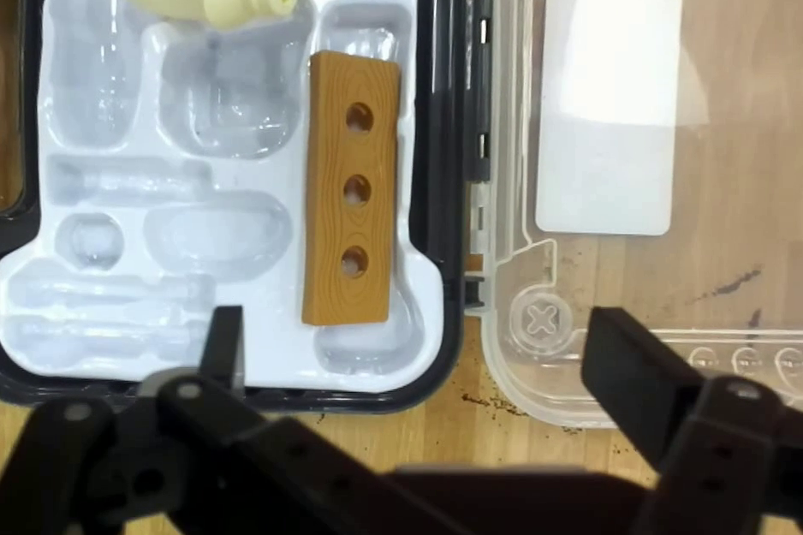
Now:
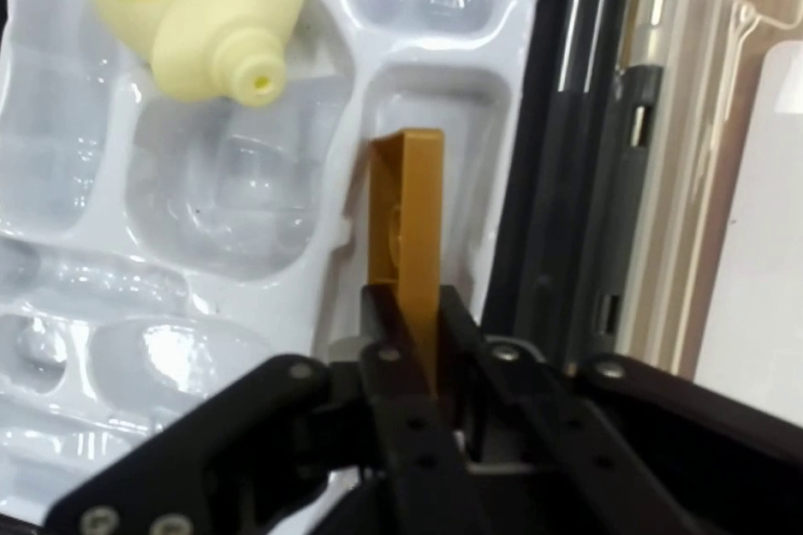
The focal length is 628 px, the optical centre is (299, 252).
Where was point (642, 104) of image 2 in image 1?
[484, 18]
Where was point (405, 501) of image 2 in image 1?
on the gripper
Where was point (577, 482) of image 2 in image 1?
on the gripper
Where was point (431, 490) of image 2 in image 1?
on the gripper
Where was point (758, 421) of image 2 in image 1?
on the gripper
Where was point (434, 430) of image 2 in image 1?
on the gripper
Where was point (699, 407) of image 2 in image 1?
on the gripper
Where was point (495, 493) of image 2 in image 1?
on the gripper
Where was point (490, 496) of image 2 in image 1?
on the gripper
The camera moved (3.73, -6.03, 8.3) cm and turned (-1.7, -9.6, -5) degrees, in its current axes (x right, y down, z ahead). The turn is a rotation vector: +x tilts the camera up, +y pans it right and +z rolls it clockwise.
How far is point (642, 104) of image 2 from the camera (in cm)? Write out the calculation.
Match in image 1: (484, 18)
Lens distortion: small
With the camera's turn undone = (484, 18) rotated by (1.7, 9.6, 5) degrees = (631, 2)
Shift in y = 2 - 104 = -102 px
Pixels from centre = 2 - 252 = -250 px
Depth = (focal length · move down - pixels from centre · move ahead) / shift = (628 · (-6.03) - (-250) · 8.3) / (-102) = (-3786.84 - (-2075)) / (-102) = -1711.84 / (-102) = 16.8 cm
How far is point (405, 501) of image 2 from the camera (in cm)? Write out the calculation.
Match in image 1: it moves with the camera, so can't triangulate
Depth by eye ≈ 7.8 cm
